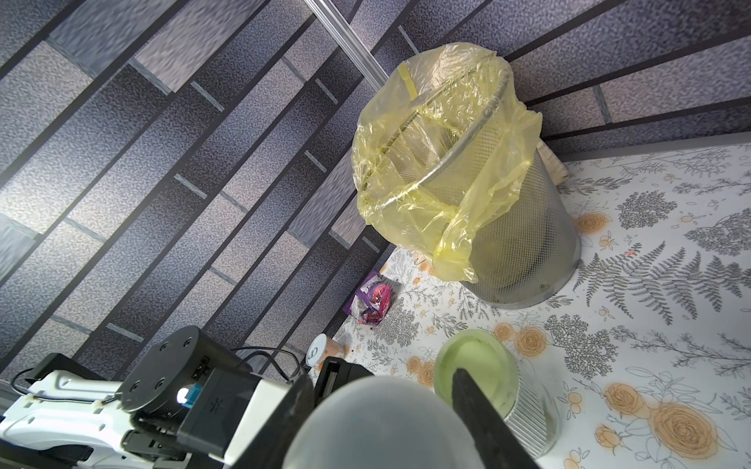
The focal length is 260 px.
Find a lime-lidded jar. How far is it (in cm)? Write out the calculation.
Position in the image: (473, 350)
Endpoints: (440, 350), (558, 425)
Size in the image = sqrt((558 - 440)^2 + (425 - 350)^2) = 140 px
True size ≈ 13.9 cm
Depth = focal length * true size / size in the image = 260 * 13.9 / 140 = 25.8 cm
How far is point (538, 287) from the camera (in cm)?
36.9
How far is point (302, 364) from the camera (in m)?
0.757
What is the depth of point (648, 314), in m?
0.294
